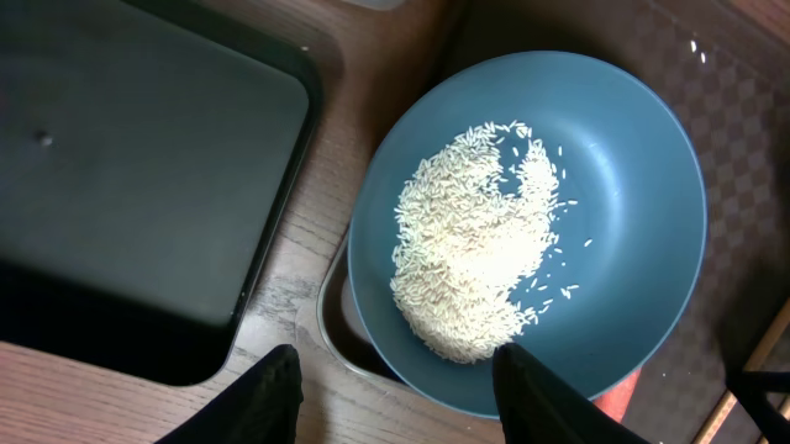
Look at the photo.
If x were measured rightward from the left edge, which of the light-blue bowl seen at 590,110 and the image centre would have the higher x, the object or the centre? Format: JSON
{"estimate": "the object"}

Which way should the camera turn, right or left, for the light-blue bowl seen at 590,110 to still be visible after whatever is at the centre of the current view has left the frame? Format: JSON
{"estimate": "right"}

